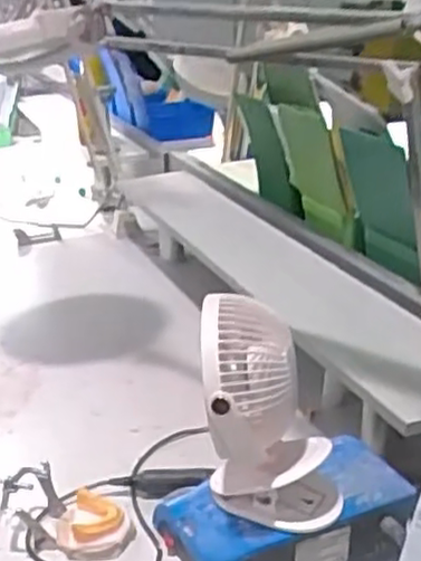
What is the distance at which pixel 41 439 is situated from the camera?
98.1 centimetres

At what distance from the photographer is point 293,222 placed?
4.206 ft

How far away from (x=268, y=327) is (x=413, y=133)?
0.648ft

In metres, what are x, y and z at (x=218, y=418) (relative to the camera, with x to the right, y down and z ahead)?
(0.007, 0.114, 0.632)

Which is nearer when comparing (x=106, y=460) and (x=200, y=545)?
(x=200, y=545)

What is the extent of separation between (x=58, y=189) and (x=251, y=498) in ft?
4.99

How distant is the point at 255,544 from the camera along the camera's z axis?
2.188 feet

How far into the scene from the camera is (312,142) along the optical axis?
3.815ft

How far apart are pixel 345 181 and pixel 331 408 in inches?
12.85

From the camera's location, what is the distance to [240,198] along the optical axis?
1.41 metres

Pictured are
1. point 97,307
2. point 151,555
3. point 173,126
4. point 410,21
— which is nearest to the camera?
point 410,21

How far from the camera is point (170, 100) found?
6.977ft

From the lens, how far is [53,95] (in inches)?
109.18

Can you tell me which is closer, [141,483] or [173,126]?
[141,483]

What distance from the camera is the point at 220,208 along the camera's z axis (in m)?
1.44

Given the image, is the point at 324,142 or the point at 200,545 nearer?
the point at 200,545

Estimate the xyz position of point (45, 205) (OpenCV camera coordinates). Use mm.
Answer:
(-421, -191, 1982)

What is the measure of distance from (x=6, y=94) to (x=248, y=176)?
1331 mm

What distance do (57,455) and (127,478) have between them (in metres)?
0.14

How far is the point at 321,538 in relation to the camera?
2.290 feet

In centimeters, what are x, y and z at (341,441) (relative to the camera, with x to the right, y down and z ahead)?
(13.7, 17.0, 80.5)

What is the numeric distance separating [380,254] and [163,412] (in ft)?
1.23

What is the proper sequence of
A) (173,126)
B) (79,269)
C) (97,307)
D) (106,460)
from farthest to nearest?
(173,126) > (79,269) > (97,307) > (106,460)
